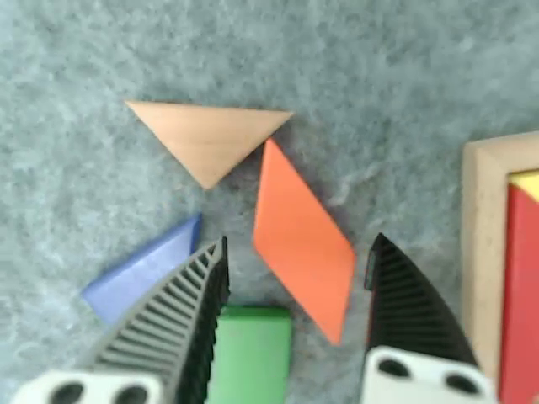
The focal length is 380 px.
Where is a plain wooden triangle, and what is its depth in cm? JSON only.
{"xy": [209, 137], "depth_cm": 10.7}
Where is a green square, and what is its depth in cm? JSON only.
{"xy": [251, 354], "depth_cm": 12.7}
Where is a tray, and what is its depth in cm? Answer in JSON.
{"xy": [480, 253], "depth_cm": 11.8}
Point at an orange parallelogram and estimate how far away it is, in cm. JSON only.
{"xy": [303, 240], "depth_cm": 11.1}
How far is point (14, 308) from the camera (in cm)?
13.0
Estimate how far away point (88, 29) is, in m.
0.108
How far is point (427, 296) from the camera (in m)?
0.090
